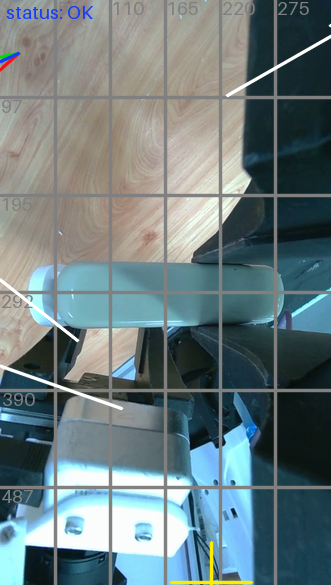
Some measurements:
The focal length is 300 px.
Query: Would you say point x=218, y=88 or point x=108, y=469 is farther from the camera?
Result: Point x=218, y=88
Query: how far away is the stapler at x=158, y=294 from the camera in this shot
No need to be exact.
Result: 13 cm
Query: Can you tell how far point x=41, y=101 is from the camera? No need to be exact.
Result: 22 cm
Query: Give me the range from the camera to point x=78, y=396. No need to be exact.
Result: 9 cm
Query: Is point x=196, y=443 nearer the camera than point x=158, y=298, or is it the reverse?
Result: Point x=158, y=298
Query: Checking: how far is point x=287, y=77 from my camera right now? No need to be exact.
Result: 3 cm
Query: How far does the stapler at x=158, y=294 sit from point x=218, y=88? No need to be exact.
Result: 19 cm
